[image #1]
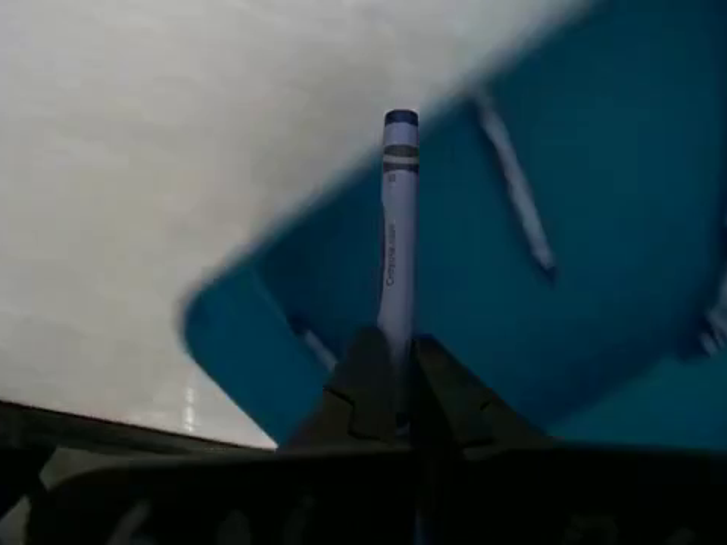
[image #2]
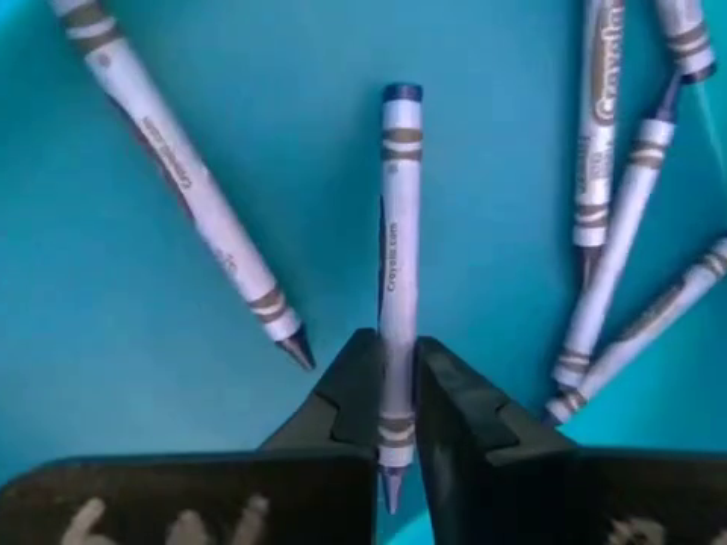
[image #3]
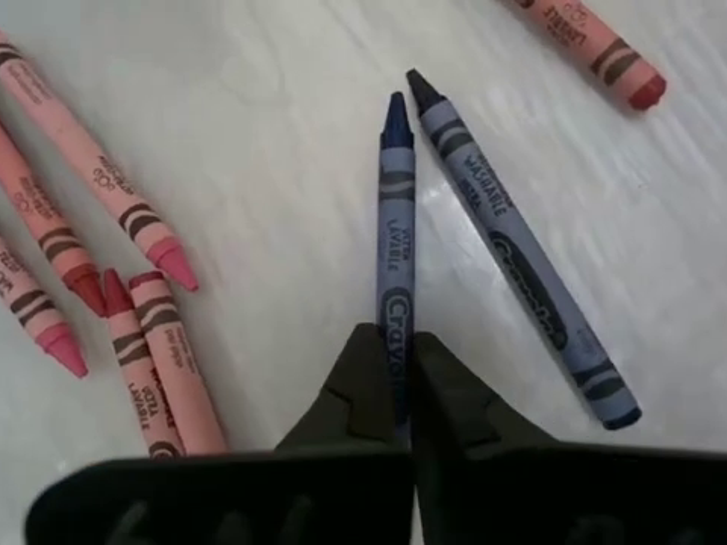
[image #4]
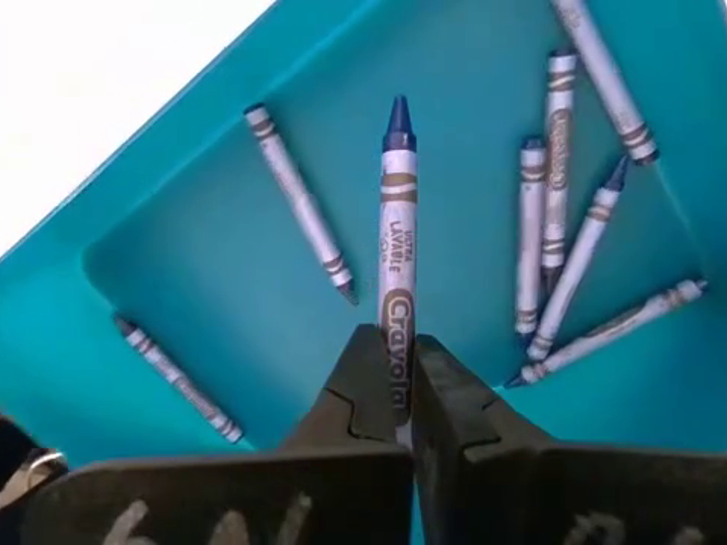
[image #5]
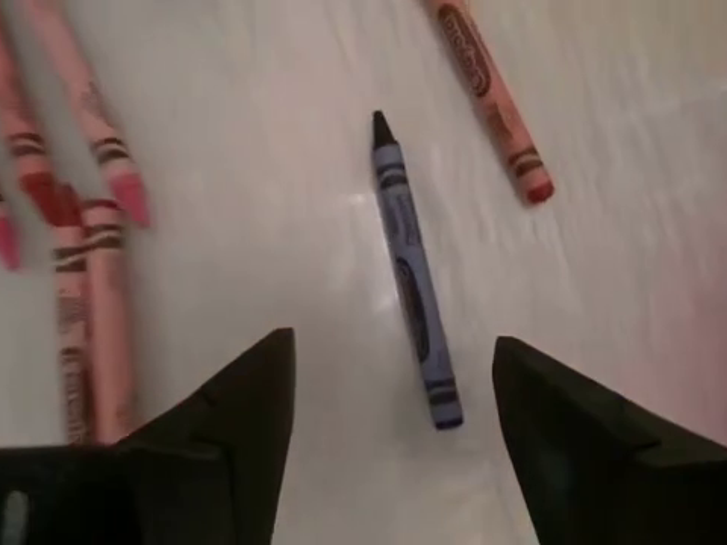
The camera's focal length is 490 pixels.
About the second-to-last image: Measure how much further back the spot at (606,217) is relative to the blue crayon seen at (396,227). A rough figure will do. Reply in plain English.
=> By about 8 cm.
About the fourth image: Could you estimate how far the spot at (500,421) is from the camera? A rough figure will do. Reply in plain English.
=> The depth is 7 cm.
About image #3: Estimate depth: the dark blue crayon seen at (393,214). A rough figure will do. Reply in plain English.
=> It's 10 cm away.
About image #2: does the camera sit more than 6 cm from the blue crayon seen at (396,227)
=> yes
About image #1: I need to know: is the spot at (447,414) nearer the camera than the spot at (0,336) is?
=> yes
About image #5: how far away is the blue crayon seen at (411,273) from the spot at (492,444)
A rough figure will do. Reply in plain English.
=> That's roughly 6 cm.
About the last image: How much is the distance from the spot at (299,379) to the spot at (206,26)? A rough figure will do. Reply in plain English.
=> Around 12 cm.
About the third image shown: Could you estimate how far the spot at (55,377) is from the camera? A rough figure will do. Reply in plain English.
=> That's 11 cm.
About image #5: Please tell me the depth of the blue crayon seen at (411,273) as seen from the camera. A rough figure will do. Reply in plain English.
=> About 16 cm from the camera.
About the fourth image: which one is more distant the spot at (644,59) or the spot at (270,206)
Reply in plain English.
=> My answer is the spot at (270,206).
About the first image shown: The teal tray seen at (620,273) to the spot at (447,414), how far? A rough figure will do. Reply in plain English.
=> Somewhere around 18 cm.
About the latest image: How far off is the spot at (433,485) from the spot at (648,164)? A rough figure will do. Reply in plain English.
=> Straight line: 13 cm.
